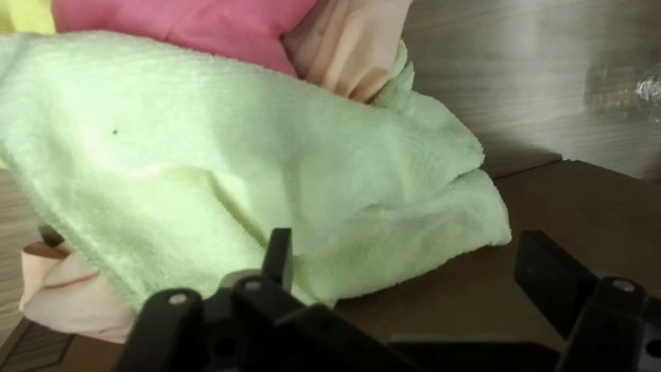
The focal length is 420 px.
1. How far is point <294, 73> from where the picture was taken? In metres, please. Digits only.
0.177
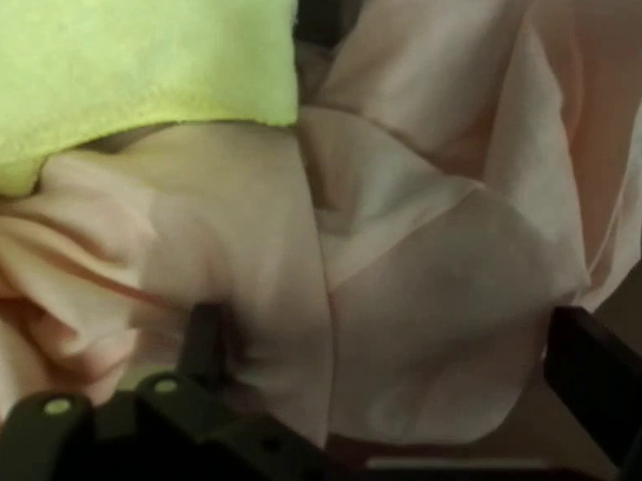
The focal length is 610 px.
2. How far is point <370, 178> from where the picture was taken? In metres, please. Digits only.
0.159
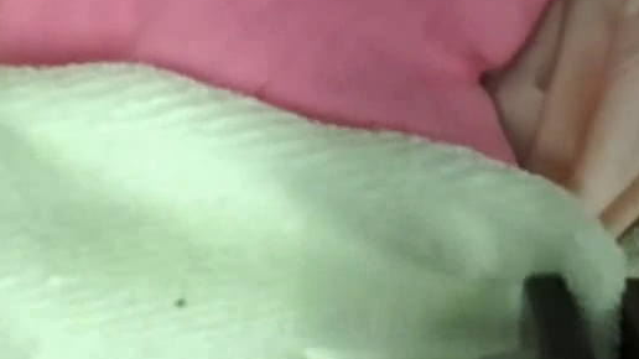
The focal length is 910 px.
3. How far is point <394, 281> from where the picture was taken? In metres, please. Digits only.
0.167
